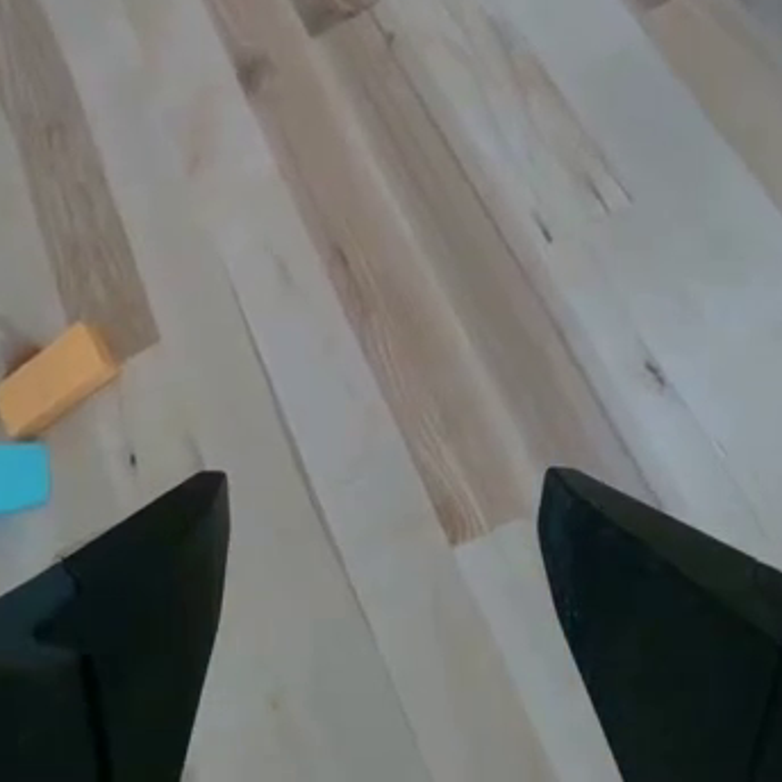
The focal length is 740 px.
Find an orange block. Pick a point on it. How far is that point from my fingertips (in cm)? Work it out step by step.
Where the fingertips would meet: at (388, 504), depth: about 10.9 cm
Orange block: at (69, 371), depth: about 35.7 cm
Forward = object depth - fingertip depth = 35.7 - 10.9 = 24.8 cm
Right of the fingertips: about -13.1 cm
Down from the fingertips: about -2.2 cm
Total distance = sqrt(forward^2 + right^2 + down^2) = sqrt(24.8^2 + (-13.1)^2 + (-2.2)^2) = 28.1 cm
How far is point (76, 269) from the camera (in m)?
0.391
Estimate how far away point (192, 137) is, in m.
0.390
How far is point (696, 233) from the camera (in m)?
0.298
